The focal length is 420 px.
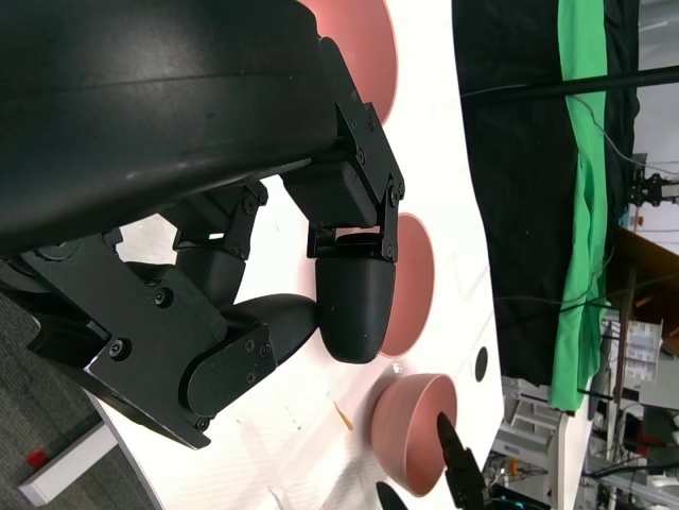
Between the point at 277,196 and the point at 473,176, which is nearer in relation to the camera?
the point at 277,196

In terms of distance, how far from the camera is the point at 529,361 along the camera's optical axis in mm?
1060

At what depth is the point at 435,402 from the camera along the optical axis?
1.498ft

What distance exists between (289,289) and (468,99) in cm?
64.9

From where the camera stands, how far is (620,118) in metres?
1.00

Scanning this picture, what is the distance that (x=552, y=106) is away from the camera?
752mm

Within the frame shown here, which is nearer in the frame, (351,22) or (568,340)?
(351,22)

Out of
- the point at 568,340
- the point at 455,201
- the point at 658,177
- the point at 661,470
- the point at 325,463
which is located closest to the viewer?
the point at 325,463

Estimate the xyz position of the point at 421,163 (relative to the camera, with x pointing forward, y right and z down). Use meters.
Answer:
(0.469, 0.085, -0.103)

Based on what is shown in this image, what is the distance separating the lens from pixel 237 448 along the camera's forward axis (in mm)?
286

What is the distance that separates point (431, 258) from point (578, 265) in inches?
24.06

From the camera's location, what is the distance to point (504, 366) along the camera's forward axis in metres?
1.11

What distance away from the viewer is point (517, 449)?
140.0 centimetres

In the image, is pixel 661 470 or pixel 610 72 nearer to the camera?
pixel 610 72

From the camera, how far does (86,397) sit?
878mm

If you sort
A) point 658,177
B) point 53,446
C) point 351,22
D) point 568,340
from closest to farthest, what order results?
point 351,22, point 53,446, point 568,340, point 658,177

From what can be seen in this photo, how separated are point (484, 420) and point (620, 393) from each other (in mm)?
470

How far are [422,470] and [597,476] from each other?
2.99 m

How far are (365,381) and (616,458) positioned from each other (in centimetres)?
330.6

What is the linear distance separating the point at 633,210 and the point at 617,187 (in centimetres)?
59.5

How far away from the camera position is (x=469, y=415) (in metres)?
0.66

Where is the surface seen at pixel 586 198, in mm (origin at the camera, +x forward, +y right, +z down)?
(820, 473, -112)

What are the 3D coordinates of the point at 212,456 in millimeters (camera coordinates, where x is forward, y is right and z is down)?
(270, -85, 130)
